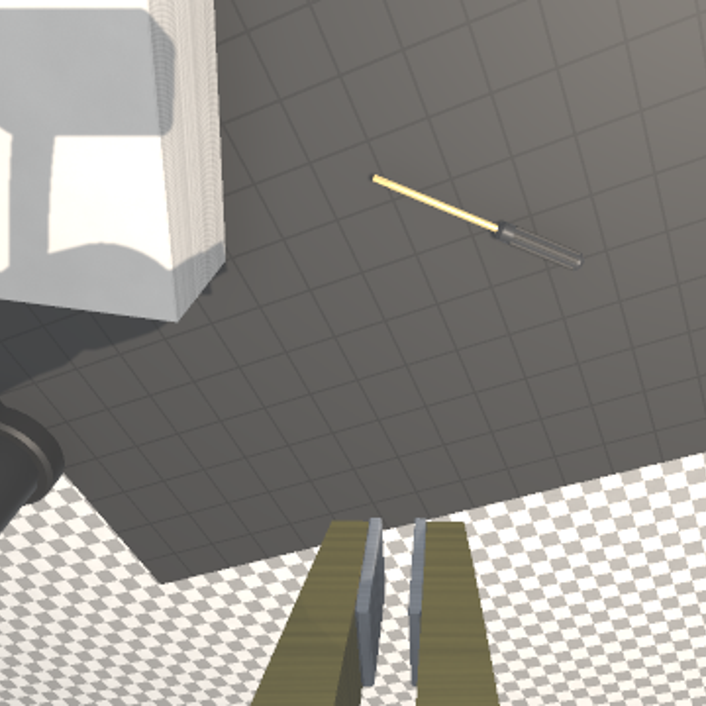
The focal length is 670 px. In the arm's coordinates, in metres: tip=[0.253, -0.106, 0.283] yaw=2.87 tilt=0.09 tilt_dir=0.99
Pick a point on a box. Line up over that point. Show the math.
Box: at (22, 150)
Going straight down, the gripper lands at: (450, 141)
Error right in the picture ~ -0.201 m
Error up in the picture ~ 0.017 m
Picture right, in the arm's axes = (cos(yaw), sin(yaw)) = (cos(2.87), sin(2.87)) = (-0.963, 0.268)
Picture up, in the arm's axes = (-sin(yaw), cos(yaw)) = (-0.268, -0.963)
Move = error right * picture right + error up * picture up = -0.201 * (-0.963, 0.268) + 0.017 * (-0.268, -0.963) = (0.189, -0.070) m
Goal = tip + move = (0.253, -0.106) + (0.189, -0.070) = (0.442, -0.176) m
Distance to move = sqrt(0.189**2 + (-0.070)**2) = 0.202 m
Lined up already (within 0.02 m)? 0.202 >= 0.02, so no
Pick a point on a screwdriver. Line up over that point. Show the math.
Screwdriver: at (503, 230)
Going straight down, the gripper lands at: (450, 141)
Error right in the picture ~ 0.032 m
Error up in the picture ~ -0.049 m
Picture right, in the arm's axes = (cos(yaw), sin(yaw)) = (cos(2.87), sin(2.87)) = (-0.963, 0.268)
Picture up, in the arm's axes = (-sin(yaw), cos(yaw)) = (-0.268, -0.963)
Move = error right * picture right + error up * picture up = 0.032 * (-0.963, 0.268) + (-0.049) * (-0.268, -0.963) = (-0.018, 0.056) m
Goal = tip + move = (0.253, -0.106) + (-0.018, 0.056) = (0.235, -0.050) m
Distance to move = sqrt((-0.018)**2 + 0.056**2) = 0.059 m
Lined up already (within 0.02 m)? 0.059 >= 0.02, so no
